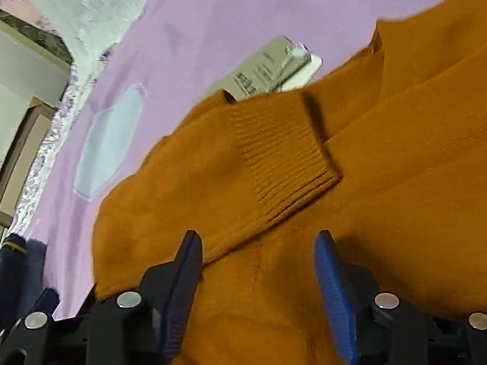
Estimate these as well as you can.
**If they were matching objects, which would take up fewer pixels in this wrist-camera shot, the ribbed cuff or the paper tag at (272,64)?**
The paper tag.

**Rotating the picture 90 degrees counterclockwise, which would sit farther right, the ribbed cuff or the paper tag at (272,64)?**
The ribbed cuff.

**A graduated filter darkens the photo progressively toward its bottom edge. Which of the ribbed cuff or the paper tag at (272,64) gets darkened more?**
The ribbed cuff.

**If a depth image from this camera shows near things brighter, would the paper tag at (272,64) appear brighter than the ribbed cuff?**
No.

